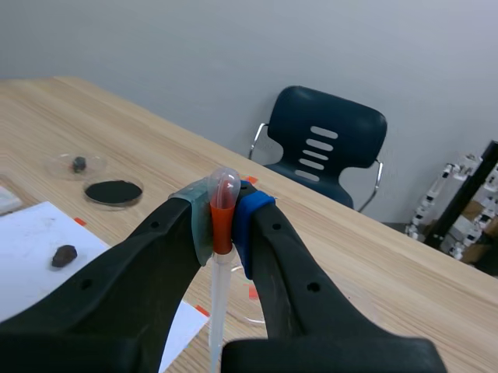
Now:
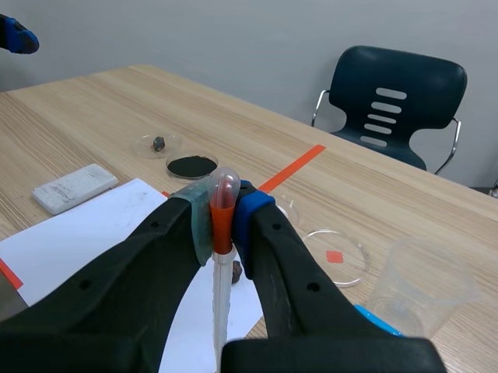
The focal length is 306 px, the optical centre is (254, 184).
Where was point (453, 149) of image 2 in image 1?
[376, 187]
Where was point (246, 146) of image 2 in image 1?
[177, 173]
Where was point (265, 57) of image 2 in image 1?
[207, 86]
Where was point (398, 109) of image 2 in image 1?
[330, 148]
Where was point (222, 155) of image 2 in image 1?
[150, 182]
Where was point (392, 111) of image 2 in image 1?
[324, 149]
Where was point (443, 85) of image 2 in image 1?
[368, 130]
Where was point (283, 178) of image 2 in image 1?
hidden
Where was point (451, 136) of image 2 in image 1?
[374, 175]
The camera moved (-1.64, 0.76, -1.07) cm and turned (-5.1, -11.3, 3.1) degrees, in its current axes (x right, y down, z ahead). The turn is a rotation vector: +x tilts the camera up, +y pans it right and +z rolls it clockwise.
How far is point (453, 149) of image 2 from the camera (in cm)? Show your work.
Same point in image 1: (376, 187)
Lens distortion: small
Corrected for the turn = (376, 187) rotated by (5.1, 11.3, -3.1) degrees = (453, 149)
Shift in x = 453 − 453 = 0 px, too small to triangulate
Estimated depth ≈ 104.4 cm
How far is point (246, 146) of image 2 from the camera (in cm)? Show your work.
Same point in image 1: (177, 173)
Lens distortion: small
Corrected for the turn = (177, 173) rotated by (5.1, 11.3, -3.1) degrees = (237, 149)
Shift in x = 237 − 246 = -9 px, too small to triangulate
Estimated depth ≈ 60.4 cm
